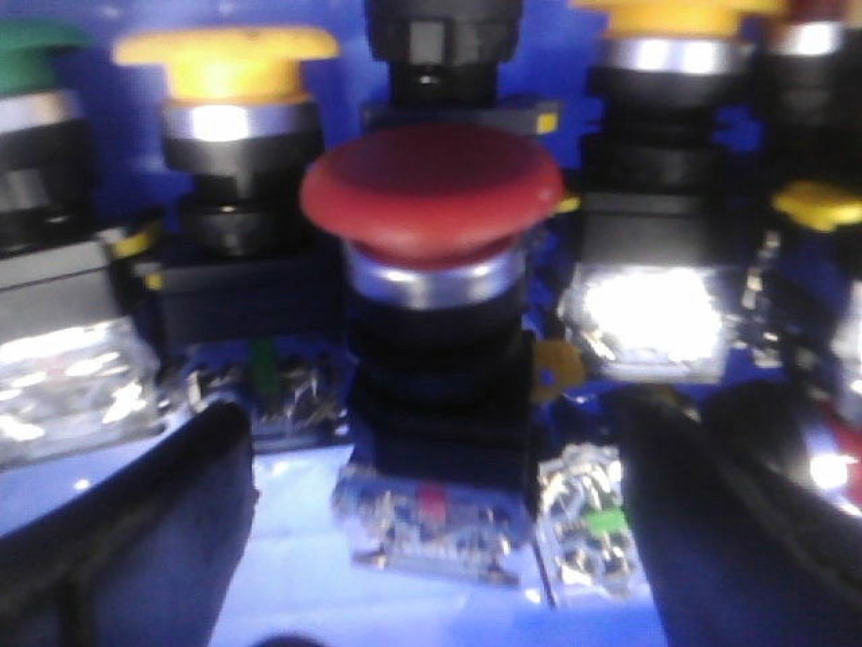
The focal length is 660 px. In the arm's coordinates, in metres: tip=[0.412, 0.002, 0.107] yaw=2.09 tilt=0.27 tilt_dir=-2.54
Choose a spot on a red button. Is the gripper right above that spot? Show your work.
Red button: pixel (428, 194)
Where the gripper would land: (429, 485)
Gap right in the picture ~ -0.002 m
Gap up in the picture ~ 0.048 m
Picture right, in the arm's axes = (cos(yaw), sin(yaw)) = (cos(2.09), sin(2.09)) = (-0.496, 0.868)
Picture up, in the arm's axes = (-sin(yaw), cos(yaw)) = (-0.868, -0.496)
Move = gap right * picture right + gap up * picture up = -0.002 * (-0.496, 0.868) + 0.048 * (-0.868, -0.496) = (-0.041, -0.026) m
New position = tip + move = (0.412, 0.002) + (-0.041, -0.026) = (0.371, -0.024) m
Distance to move = sqrt((-0.041)**2 + (-0.026)**2) = 0.049 m
Lined up (within 0.02 m)? 0.049 >= 0.02, so no
